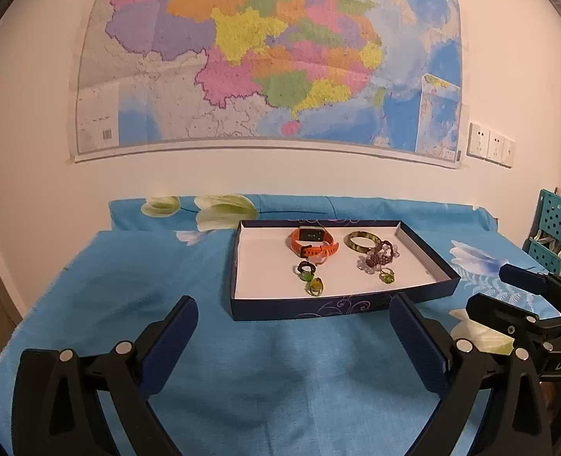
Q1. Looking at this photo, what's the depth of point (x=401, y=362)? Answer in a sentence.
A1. The depth of point (x=401, y=362) is 7.2 inches.

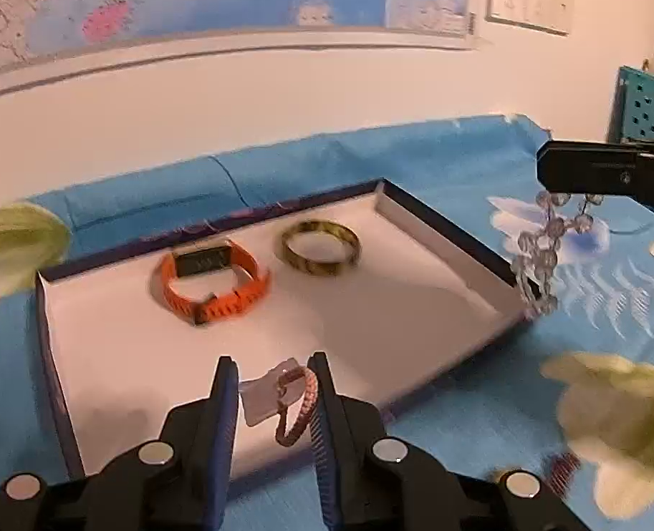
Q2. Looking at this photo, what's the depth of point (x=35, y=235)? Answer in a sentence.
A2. The depth of point (x=35, y=235) is 11.6 inches.

